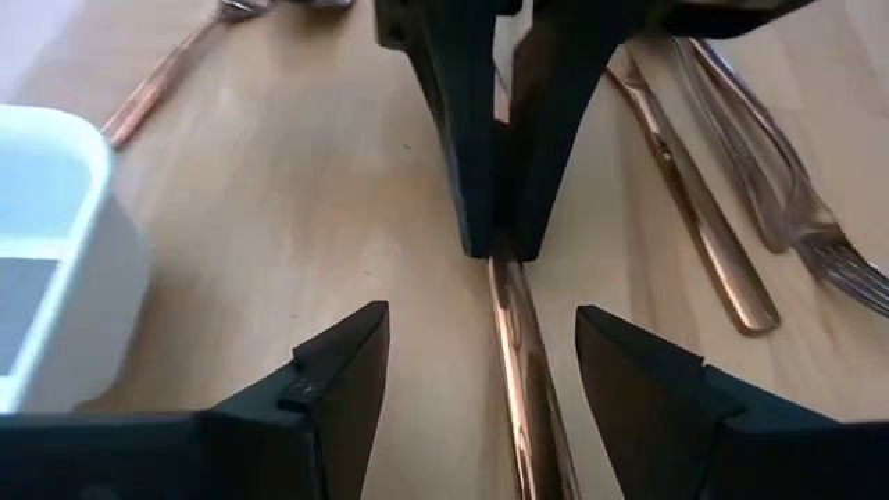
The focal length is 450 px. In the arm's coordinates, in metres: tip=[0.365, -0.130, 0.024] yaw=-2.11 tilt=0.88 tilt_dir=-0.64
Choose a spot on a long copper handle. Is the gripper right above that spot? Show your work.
Long copper handle: pixel (545, 465)
Where the gripper would land: (468, 370)
Offset right in the image ≈ 0.020 m
Offset up in the image ≈ -0.026 m
Image right, in the arm's axes = (cos(yaw), sin(yaw)) = (cos(-2.11), sin(-2.11)) = (-0.513, -0.858)
Image up, in the arm's axes = (-sin(yaw), cos(yaw)) = (0.858, -0.513)
Move = offset right · image right + offset up · image up = 0.020 · (-0.513, -0.858) + (-0.026) · (0.858, -0.513) = (-0.033, -0.004) m
New position = tip + move = (0.365, -0.130) + (-0.033, -0.004) = (0.332, -0.134) m
Distance to move = √((-0.033)² + (-0.004)²) = 0.033 m
Lined up (within 0.02 m)? 0.033 ≥ 0.02, so no
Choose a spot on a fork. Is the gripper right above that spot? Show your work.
Fork: pixel (831, 257)
Where the gripper would land: (468, 370)
Offset right in the image ≈ 0.140 m
Offset up in the image ≈ 0.046 m
Image right, in the arm's axes = (cos(yaw), sin(yaw)) = (cos(-2.11), sin(-2.11)) = (-0.513, -0.858)
Image up, in the arm's axes = (-sin(yaw), cos(yaw)) = (0.858, -0.513)
Move = offset right · image right + offset up · image up = 0.140 · (-0.513, -0.858) + 0.046 · (0.858, -0.513) = (-0.032, -0.144) m
New position = tip + move = (0.365, -0.130) + (-0.032, -0.144) = (0.333, -0.274) m
Distance to move = √((-0.032)² + (-0.144)²) = 0.148 m
Lined up (within 0.02 m)? 0.148 ≥ 0.02, so no
